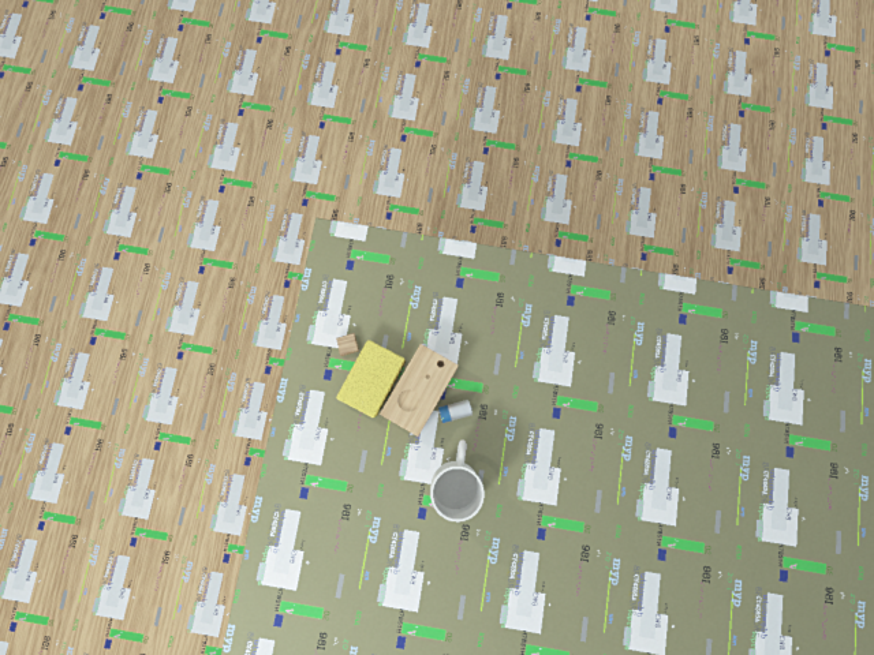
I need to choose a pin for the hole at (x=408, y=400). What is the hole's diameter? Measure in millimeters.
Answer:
~34 mm.
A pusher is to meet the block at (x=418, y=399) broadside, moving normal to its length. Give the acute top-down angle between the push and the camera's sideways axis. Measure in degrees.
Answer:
~28 deg.
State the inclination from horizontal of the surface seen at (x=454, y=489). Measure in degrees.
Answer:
~0 deg.
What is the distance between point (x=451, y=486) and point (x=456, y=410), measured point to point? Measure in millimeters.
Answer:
~122 mm.
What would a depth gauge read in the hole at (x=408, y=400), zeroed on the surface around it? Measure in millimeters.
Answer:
~5 mm.
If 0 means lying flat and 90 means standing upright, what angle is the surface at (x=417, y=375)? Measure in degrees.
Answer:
~0 deg.
